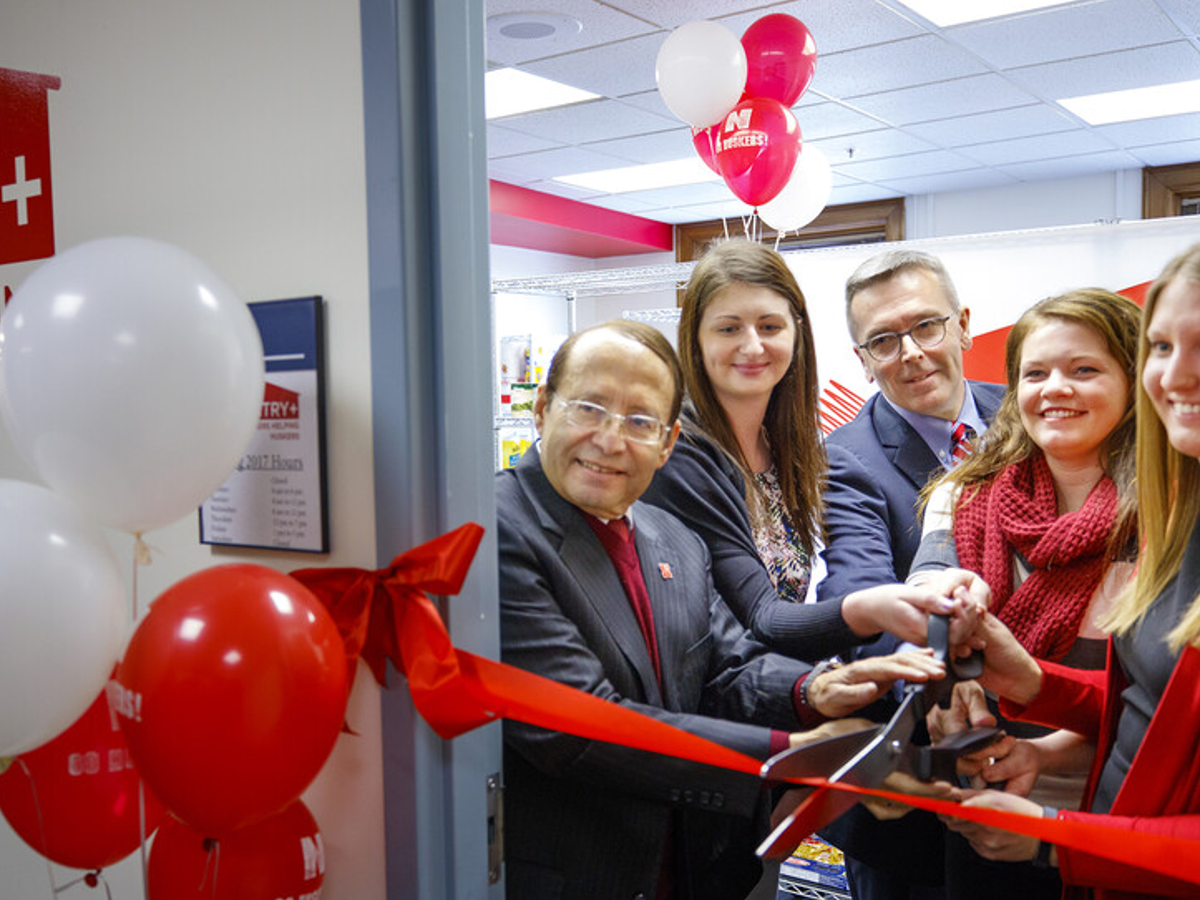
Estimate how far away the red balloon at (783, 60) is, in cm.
412.9
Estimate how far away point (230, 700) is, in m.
1.153
